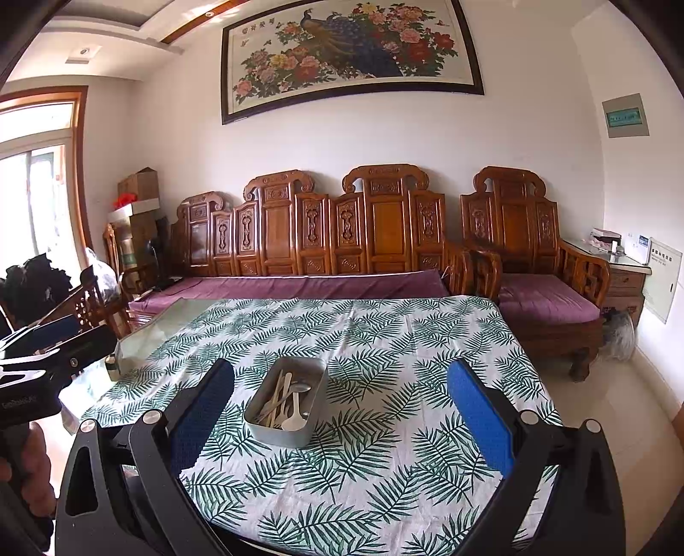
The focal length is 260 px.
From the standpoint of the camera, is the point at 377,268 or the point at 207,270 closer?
the point at 377,268

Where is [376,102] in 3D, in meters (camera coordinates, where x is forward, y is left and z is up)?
(1.317, -0.221, 1.146)

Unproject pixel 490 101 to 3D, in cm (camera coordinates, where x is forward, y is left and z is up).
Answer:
(113.6, -94.2, 117.9)

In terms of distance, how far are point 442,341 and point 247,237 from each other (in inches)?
58.35

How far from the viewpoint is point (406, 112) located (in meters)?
1.30

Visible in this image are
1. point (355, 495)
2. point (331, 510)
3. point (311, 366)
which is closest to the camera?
point (331, 510)

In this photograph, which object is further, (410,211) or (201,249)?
(201,249)

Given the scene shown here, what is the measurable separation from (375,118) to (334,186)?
0.51 metres

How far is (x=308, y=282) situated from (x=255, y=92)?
1403 mm

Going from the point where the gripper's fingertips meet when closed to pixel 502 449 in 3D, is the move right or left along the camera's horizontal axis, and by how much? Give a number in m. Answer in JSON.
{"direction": "right", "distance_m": 0.051}

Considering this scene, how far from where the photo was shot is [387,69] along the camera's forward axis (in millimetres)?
1194

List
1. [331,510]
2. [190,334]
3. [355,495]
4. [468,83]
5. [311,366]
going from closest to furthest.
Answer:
[331,510] → [355,495] → [311,366] → [190,334] → [468,83]

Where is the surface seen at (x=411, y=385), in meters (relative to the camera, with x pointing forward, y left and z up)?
(0.523, -0.152, -0.208)

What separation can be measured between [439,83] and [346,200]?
0.99 meters

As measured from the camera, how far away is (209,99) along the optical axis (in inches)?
58.34

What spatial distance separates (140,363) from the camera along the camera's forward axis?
62.8 cm

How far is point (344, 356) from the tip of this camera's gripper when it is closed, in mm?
538

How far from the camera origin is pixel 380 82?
123.8cm

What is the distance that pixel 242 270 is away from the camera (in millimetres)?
1755

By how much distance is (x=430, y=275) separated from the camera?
1.40m

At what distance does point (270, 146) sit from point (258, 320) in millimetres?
1283

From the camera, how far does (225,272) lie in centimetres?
178.8

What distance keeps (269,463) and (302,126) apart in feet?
5.72

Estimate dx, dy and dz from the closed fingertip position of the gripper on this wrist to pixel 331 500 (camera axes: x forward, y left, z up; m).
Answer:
(0.168, 0.014, -0.277)

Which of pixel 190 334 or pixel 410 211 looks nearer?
pixel 190 334

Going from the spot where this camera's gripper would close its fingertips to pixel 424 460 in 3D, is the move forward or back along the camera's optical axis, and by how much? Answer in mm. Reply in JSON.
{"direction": "forward", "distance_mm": 218}

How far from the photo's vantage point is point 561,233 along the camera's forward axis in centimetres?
128.7
